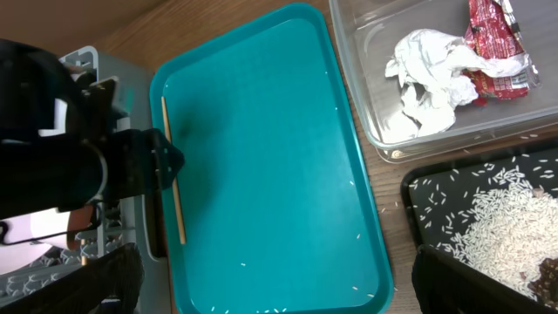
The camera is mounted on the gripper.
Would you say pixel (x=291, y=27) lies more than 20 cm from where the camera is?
Yes.
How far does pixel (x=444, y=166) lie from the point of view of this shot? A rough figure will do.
About 31 cm.
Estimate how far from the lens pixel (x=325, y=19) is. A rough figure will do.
About 38 cm.
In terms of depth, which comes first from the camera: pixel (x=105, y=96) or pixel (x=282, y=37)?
Pixel (x=105, y=96).
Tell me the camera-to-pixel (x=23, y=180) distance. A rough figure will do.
About 20 cm.
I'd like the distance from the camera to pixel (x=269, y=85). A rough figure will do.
About 40 cm.
